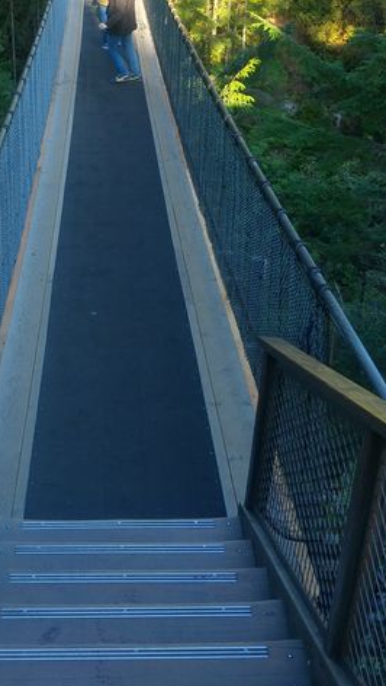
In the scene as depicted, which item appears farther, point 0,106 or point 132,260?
point 0,106

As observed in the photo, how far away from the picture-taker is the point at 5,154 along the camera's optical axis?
542 cm

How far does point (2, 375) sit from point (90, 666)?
2.81 m

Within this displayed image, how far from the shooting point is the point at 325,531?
9.82 feet

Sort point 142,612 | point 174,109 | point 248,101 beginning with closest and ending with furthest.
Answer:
point 142,612, point 174,109, point 248,101

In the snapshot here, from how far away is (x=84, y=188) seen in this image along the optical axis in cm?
814

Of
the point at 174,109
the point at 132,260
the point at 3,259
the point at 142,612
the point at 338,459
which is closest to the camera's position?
the point at 338,459

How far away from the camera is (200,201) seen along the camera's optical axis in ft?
25.4

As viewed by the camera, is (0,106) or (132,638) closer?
(132,638)

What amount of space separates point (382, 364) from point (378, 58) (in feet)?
11.7

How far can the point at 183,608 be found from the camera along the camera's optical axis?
3.38 metres

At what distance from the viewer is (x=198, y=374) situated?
5.65 m

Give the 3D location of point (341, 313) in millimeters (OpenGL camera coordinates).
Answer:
(573, 123, -3520)

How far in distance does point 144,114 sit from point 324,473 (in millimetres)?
7731

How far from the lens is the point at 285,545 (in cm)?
366

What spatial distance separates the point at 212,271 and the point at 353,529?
14.5 ft

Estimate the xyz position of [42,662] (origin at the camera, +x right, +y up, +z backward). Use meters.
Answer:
(-0.46, -0.94, -2.91)

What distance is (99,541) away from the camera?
418 centimetres

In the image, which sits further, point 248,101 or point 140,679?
point 248,101

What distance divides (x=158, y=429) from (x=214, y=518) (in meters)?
0.78

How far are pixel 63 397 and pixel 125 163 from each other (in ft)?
13.0

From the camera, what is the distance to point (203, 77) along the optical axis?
7.16m

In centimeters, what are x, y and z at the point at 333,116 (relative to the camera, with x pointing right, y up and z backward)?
(270, 433, -1687)
